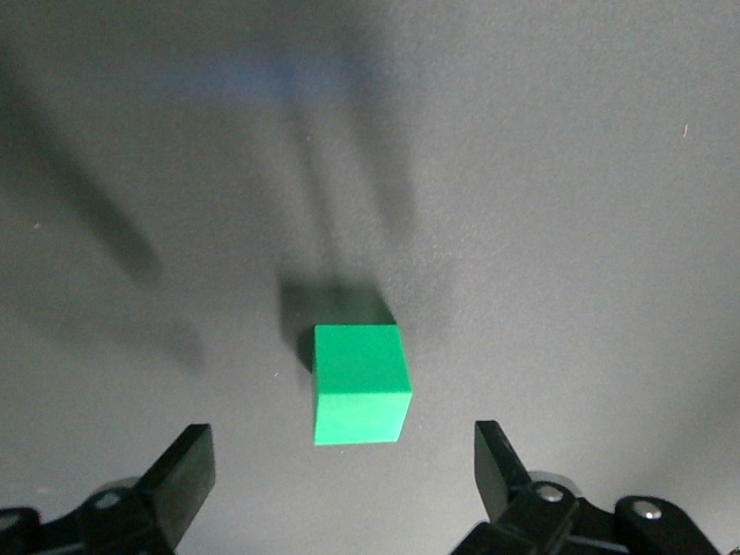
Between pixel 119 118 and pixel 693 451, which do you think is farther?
pixel 693 451

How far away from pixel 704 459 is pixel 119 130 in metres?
0.41

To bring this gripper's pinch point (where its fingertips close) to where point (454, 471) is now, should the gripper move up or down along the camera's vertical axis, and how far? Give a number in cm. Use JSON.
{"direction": "down", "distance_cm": 5.9}

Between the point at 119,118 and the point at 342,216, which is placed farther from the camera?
the point at 342,216

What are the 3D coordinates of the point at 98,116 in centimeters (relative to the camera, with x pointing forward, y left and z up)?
(11.9, 7.4, 4.5)

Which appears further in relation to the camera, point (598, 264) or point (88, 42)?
point (598, 264)

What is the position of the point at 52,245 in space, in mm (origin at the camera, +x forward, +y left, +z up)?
(143, 103, 12)

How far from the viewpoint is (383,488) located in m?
0.29

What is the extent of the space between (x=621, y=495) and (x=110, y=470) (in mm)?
367

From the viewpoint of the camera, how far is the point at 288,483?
0.27 meters

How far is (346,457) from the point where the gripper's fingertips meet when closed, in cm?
10.1

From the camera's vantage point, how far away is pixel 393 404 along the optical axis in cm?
16.7

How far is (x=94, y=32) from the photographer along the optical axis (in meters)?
0.11

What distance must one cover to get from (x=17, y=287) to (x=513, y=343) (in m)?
0.20

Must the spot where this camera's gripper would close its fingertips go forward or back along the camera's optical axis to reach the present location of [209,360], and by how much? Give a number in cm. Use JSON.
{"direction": "forward", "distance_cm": 2.4}

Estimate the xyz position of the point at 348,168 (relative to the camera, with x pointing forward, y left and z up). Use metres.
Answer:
(0.138, 0.008, 0.035)

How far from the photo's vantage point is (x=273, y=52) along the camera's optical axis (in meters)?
0.11

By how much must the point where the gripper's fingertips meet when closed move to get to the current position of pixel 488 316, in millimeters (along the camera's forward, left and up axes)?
(28, -60, 48)

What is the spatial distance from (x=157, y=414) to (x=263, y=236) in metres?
0.12

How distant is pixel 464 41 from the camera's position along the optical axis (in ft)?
0.39

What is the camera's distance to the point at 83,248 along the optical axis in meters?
0.14

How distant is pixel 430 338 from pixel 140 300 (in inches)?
4.59

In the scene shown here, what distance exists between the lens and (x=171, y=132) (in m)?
0.12

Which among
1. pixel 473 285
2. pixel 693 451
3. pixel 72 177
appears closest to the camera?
pixel 72 177

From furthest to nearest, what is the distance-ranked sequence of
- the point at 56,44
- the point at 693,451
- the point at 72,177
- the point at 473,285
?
the point at 693,451 → the point at 473,285 → the point at 72,177 → the point at 56,44

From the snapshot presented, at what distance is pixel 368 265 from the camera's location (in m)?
0.17

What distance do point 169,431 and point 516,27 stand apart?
22.1 centimetres
